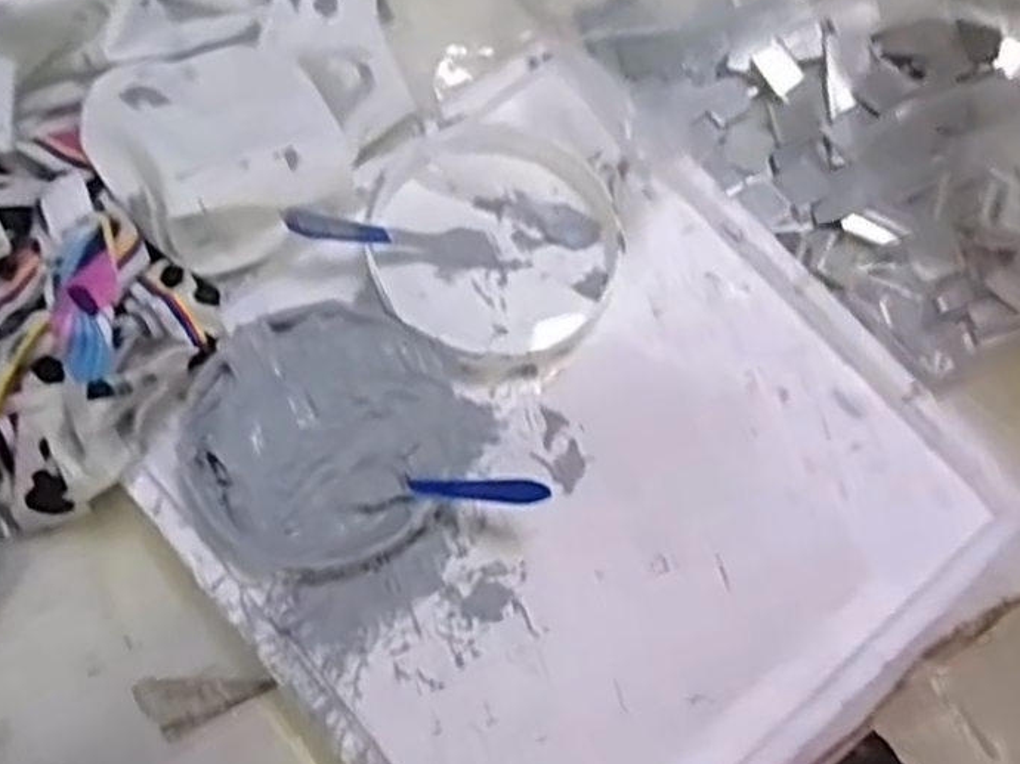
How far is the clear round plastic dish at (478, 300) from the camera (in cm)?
39.8
